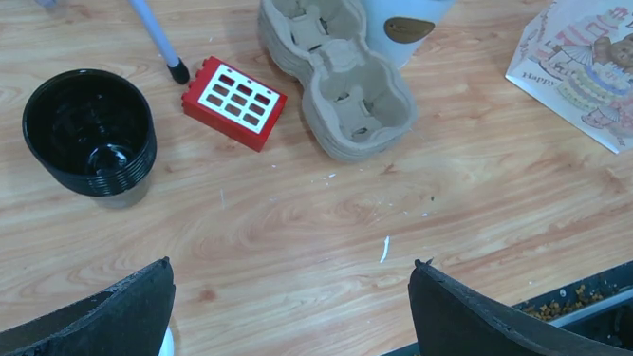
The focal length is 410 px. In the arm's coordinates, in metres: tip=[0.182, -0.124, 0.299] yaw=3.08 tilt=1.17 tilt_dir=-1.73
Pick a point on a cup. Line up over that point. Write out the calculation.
Cup: pixel (87, 121)
Where the gripper would land: (229, 312)
Gap right in the picture ~ -0.137 m
Gap up in the picture ~ 0.154 m
Picture right, in the arm's axes = (cos(yaw), sin(yaw)) = (cos(3.08), sin(3.08)) = (-0.998, 0.062)
Picture up, in the arm's axes = (-sin(yaw), cos(yaw)) = (-0.062, -0.998)
Move = gap right * picture right + gap up * picture up = -0.137 * (-0.998, 0.062) + 0.154 * (-0.062, -0.998) = (0.127, -0.162) m
Goal = tip + move = (0.182, -0.124) + (0.127, -0.162) = (0.309, -0.286) m
Distance to move = sqrt(0.127**2 + (-0.162)**2) = 0.206 m
Lined up already (within 0.02 m)? 0.206 >= 0.02, so no
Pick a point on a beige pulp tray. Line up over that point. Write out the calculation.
Beige pulp tray: pixel (359, 103)
Where the gripper would land: (229, 312)
Gap right in the picture ~ 0.131 m
Gap up in the picture ~ 0.233 m
Picture right, in the arm's axes = (cos(yaw), sin(yaw)) = (cos(3.08), sin(3.08)) = (-0.998, 0.062)
Picture up, in the arm's axes = (-sin(yaw), cos(yaw)) = (-0.062, -0.998)
Move = gap right * picture right + gap up * picture up = 0.131 * (-0.998, 0.062) + 0.233 * (-0.062, -0.998) = (-0.145, -0.224) m
Goal = tip + move = (0.182, -0.124) + (-0.145, -0.224) = (0.037, -0.348) m
Distance to move = sqrt((-0.145)**2 + (-0.224)**2) = 0.267 m
Lined up already (within 0.02 m)? 0.267 >= 0.02, so no
